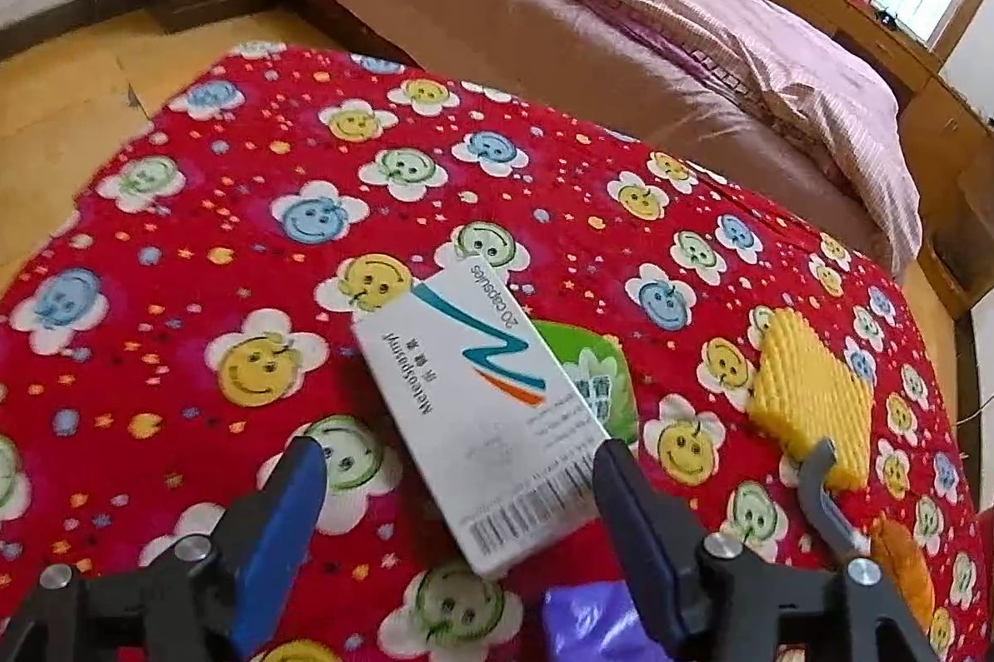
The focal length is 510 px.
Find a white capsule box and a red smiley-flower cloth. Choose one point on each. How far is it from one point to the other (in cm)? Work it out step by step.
White capsule box: at (481, 422), depth ≈ 13.9 cm
Red smiley-flower cloth: at (156, 281), depth ≈ 16.9 cm
Difference across the image ≈ 12.9 cm
Depth difference = 16.9 − 13.9 = 3.0 cm
Total distance = √(difference across the image² + depth difference²) = √(12.9² + 3.0²) = 13.2 cm
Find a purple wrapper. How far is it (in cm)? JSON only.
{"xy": [597, 647], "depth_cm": 11.7}
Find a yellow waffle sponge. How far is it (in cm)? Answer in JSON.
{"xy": [814, 405], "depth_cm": 19.5}
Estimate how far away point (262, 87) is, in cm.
25.6
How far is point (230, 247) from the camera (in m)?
0.19
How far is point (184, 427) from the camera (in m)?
0.14
